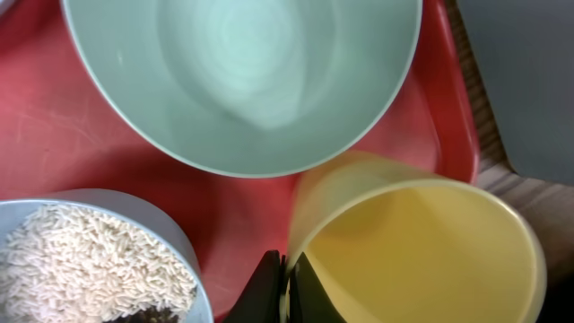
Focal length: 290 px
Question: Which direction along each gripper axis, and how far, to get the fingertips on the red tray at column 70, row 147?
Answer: left 0.103 m, up 0.018 m and forward 0.056 m

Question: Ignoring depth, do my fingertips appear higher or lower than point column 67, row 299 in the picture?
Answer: higher

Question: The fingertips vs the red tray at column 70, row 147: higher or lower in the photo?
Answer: lower

